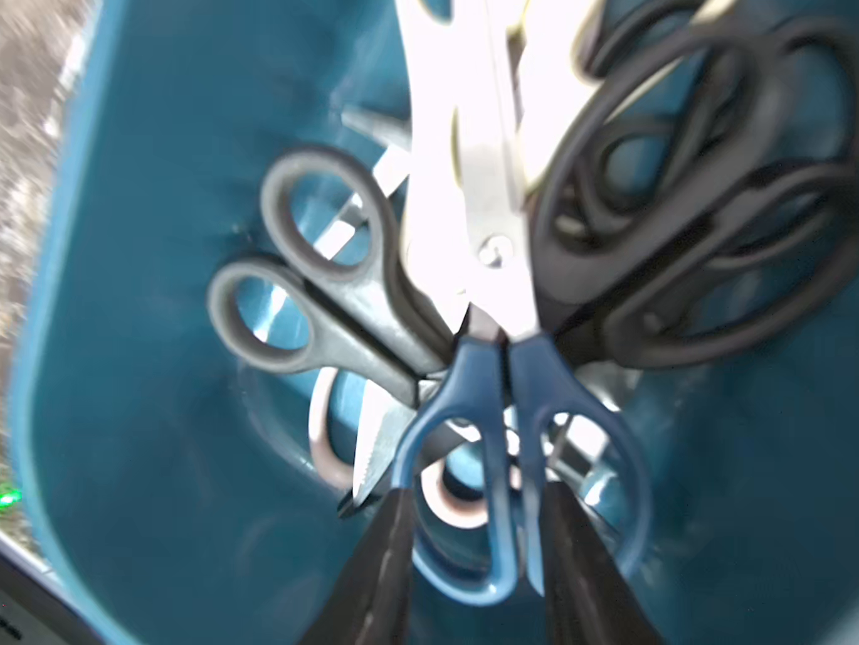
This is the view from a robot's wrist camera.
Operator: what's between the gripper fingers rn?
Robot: blue handles of a pair of scissors
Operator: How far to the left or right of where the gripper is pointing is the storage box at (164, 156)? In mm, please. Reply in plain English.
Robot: Should be 71 millimetres left.
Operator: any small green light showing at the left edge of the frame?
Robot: yes, a small green one
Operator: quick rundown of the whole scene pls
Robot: Looking down into a teal-blue bin with a jumbled pile of scissors in various handle colors. The bin's edge runs down the left, with a speckled greyish surface outside it. Dark gripper fingers come in from the bottom.
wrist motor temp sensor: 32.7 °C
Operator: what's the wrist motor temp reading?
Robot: The wrist motor temp reads 32.7 °C.
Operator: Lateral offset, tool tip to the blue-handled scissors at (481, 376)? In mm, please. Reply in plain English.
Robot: My estimate is 2 millimetres right.
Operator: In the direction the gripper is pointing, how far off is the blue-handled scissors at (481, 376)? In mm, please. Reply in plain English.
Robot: 13 millimetres in the pointing direction.
